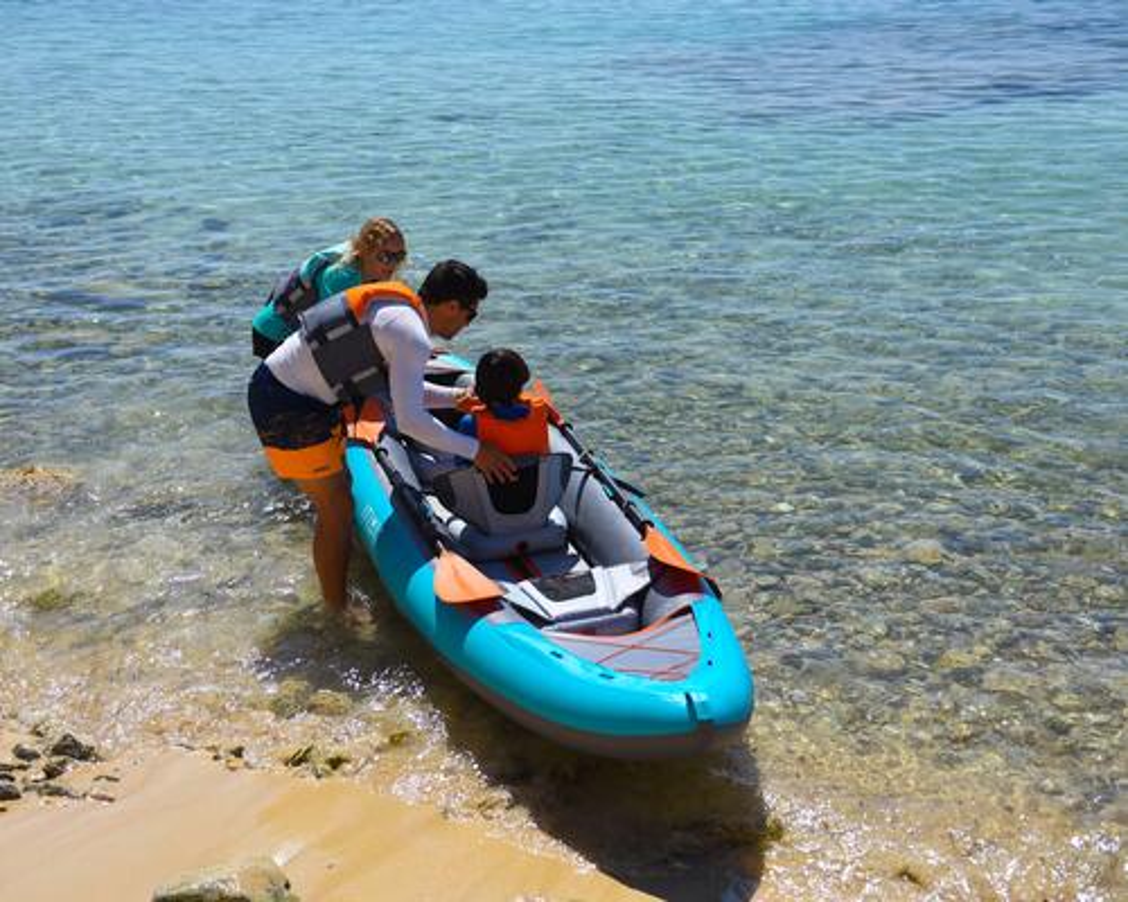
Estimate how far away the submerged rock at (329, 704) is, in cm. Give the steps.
Opposite edges: (307, 699), (352, 706)
Real size ≈ 20.7 cm
Size in the image = √((352 − 307)² + (706 − 699)²) = 46 px
Focal length ≈ 1250 px
Distance = focal length × real size ÷ size in the image = 1250 × 20.7 ÷ 46 = 562.5 cm
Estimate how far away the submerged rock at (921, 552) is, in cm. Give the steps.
Opposite edges: (902, 551), (944, 551)
Real size ≈ 23.9 cm
Size in the image = 944 − 902 = 42 px
Distance = focal length × real size ÷ size in the image = 1250 × 23.9 ÷ 42 = 711.3 cm
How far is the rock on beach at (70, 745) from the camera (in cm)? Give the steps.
Opposite edges: (50, 747), (97, 755)
Real size ≈ 20.0 cm
Size in the image = √((97 − 50)² + (755 − 747)²) = 48 px
Distance = focal length × real size ÷ size in the image = 1250 × 20.0 ÷ 48 = 520.8 cm
